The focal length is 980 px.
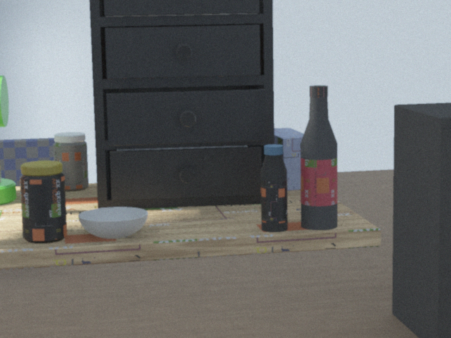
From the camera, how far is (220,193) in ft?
5.818

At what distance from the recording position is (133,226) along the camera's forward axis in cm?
152.8

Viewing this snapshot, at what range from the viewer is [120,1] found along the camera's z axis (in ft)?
5.583

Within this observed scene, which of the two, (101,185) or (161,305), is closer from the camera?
(101,185)

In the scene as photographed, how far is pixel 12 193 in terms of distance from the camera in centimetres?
185.2

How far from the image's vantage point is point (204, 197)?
177.3 centimetres

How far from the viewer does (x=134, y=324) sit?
345.1 cm

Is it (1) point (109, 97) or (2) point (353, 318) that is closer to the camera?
(1) point (109, 97)

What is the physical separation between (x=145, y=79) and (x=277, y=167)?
332 millimetres

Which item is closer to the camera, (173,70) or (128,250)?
(128,250)

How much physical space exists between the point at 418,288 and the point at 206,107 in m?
1.763

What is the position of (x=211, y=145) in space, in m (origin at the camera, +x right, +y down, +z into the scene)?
(-0.026, -0.043, 1.770)

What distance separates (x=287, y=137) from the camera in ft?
6.293

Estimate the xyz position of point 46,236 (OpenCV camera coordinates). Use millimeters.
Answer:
(-277, 106, 1515)

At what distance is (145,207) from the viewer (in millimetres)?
1777

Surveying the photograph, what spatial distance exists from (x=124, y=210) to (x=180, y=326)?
187.6cm

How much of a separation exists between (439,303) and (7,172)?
6.726 ft

